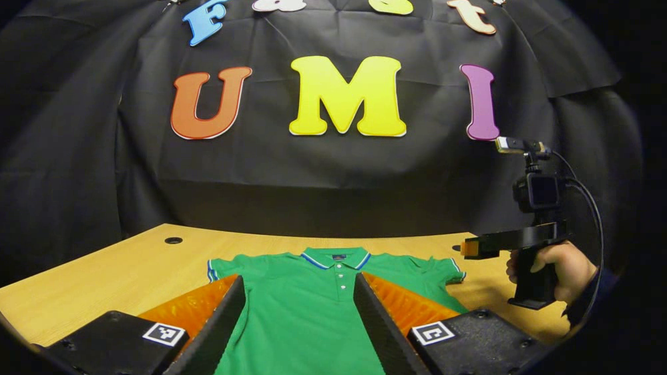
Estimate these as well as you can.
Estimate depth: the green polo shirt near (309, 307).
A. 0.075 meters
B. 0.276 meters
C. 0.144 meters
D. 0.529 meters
B
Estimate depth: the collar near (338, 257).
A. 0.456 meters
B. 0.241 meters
A
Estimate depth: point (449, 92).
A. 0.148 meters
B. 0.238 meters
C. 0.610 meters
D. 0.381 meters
C
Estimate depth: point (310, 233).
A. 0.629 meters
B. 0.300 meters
A
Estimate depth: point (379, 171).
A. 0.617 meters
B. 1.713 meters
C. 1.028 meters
A
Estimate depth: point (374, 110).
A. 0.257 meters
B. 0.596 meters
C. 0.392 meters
B
